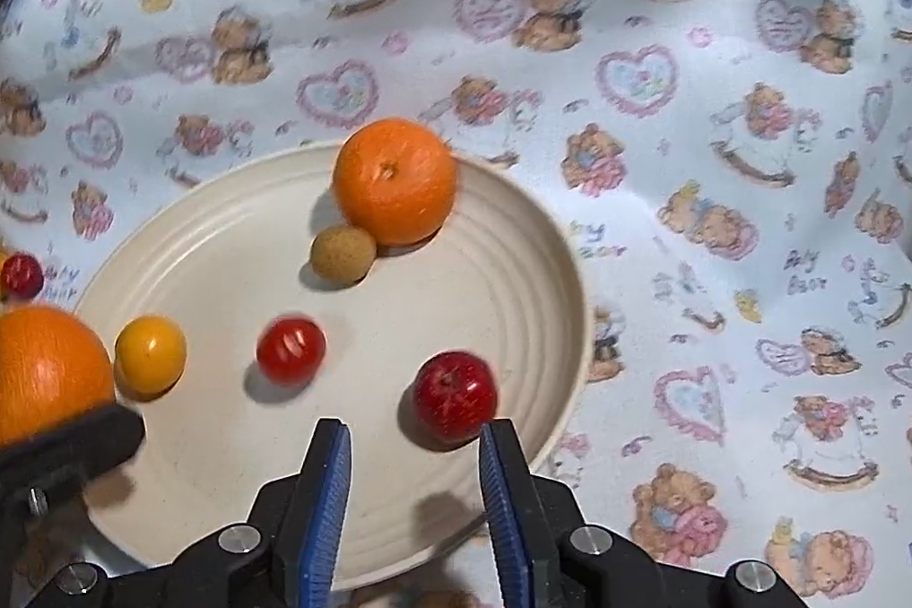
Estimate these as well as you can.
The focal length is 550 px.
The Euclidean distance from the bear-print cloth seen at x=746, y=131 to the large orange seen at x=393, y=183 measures 15.6 cm.
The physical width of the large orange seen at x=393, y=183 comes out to 5.0 cm.
